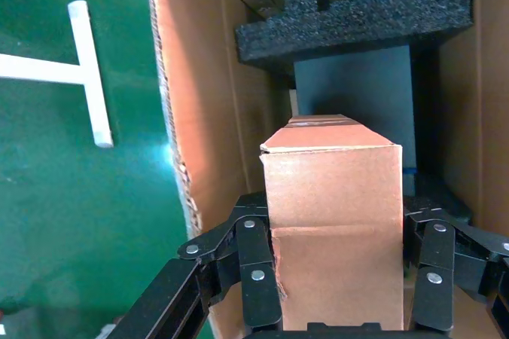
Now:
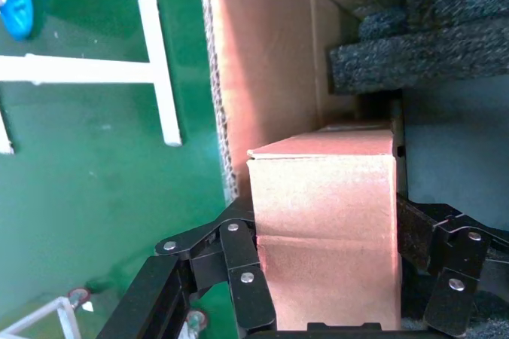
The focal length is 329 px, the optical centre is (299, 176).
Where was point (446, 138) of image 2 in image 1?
[326, 104]
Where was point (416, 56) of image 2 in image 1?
[290, 34]
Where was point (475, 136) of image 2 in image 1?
[344, 101]
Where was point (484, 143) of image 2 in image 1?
[351, 106]
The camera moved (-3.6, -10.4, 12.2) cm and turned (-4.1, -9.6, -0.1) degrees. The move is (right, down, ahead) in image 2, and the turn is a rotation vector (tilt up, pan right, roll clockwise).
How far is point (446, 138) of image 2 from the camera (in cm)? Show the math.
Match in image 1: (326, 104)
Lens distortion: small
With the camera's turn undone = (326, 104) rotated by (4.1, 9.6, 0.1) degrees = (384, 76)
Parallax in x = 384 − 446 = -62 px
Pixels from centre = 384 − 299 = 85 px
Depth = (focal length × move right − pixels from centre × move ahead) ÷ parallax = (329 × (-3.6) − 85 × 12.2) ÷ (-62) = (-1184.4 − 1037) ÷ (-62) = -2221.4 ÷ (-62) = 35.8 cm
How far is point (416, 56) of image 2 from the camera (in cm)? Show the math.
Match in image 1: (290, 34)
Lens distortion: small
With the camera's turn undone = (290, 34) rotated by (4.1, 9.6, 0.1) degrees = (346, 4)
Parallax in x = 346 − 416 = -70 px
Pixels from centre = 346 − 299 = 47 px
Depth = (focal length × move right − pixels from centre × move ahead) ÷ parallax = (329 × (-3.6) − 47 × 12.2) ÷ (-70) = (-1184.4 − 573.4) ÷ (-70) = -1757.8 ÷ (-70) = 25.1 cm
